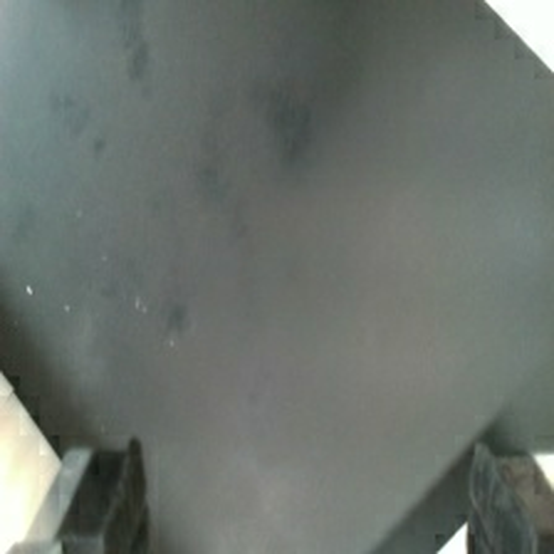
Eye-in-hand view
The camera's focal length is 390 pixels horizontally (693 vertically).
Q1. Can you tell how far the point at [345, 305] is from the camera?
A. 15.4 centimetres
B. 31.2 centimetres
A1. A.

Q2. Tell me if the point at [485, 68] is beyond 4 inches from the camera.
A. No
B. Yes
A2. B.

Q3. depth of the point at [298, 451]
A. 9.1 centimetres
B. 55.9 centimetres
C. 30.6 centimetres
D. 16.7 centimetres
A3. D.

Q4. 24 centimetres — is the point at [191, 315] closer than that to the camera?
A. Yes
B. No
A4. A.

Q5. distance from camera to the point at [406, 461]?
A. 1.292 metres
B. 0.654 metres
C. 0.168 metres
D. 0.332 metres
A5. C.

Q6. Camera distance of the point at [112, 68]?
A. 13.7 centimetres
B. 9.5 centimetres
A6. A.

